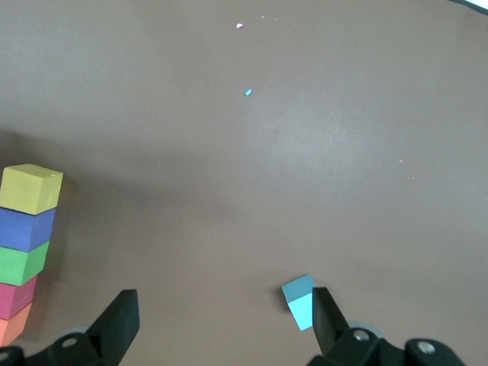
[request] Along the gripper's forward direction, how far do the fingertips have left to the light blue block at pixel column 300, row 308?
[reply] Still 13 in.
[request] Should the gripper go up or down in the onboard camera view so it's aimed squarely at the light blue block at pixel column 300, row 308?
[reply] Shift down.
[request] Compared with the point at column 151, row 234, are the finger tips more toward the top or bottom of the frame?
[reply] The finger tips are closer to the bottom edge than the point at column 151, row 234.
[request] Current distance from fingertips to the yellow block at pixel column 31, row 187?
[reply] 17 in away.
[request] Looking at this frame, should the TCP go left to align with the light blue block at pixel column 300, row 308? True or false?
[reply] False
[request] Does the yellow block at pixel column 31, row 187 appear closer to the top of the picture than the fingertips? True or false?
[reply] True.
